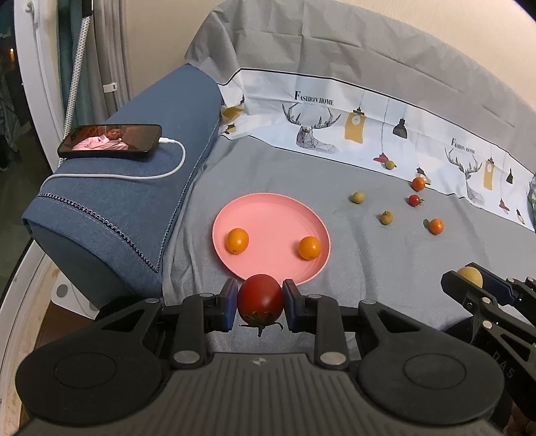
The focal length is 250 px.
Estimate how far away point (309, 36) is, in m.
0.568
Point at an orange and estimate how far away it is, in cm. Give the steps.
Location: (237, 241)
Edges: (237, 228), (237, 254)
Size in the image = 254 − 228 = 26 px
Physical size ≈ 4.1 cm
Depth = focal length × physical size / size in the image = 250 × 4.1 / 26 = 39.4 cm
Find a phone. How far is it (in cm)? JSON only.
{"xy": [129, 141], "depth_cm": 30.5}
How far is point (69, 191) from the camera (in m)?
0.238
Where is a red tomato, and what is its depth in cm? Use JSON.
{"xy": [259, 298], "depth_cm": 13.3}
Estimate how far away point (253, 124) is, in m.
0.699
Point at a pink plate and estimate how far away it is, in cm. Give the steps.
Location: (276, 221)
Edges: (212, 230), (330, 245)
Size in the image = √((330 − 212)² + (245 − 230)²) = 119 px
Physical size ≈ 20.1 cm
Depth = focal length × physical size / size in the image = 250 × 20.1 / 119 = 42.2 cm
